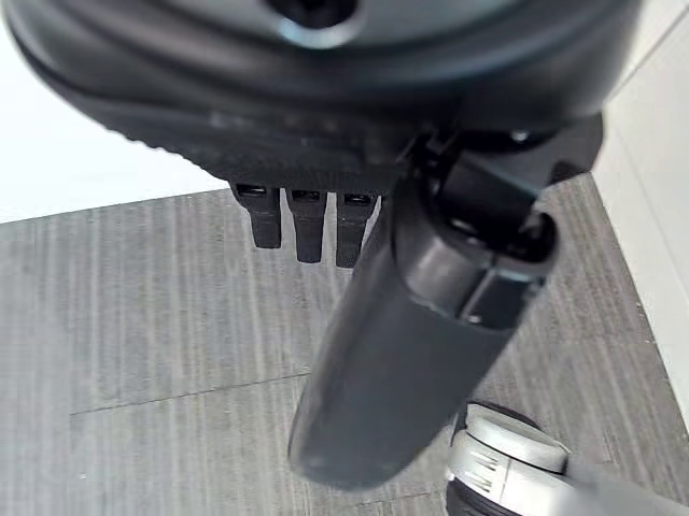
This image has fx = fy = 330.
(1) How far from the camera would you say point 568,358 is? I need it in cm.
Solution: 58.7 centimeters
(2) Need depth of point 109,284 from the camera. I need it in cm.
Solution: 67.3 centimeters
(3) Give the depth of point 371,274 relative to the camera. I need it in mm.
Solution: 63 millimeters
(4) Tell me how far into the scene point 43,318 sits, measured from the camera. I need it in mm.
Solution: 656 millimeters
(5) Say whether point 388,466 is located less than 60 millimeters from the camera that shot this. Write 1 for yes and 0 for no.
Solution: 0
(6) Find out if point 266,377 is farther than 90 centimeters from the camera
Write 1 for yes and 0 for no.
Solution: 0
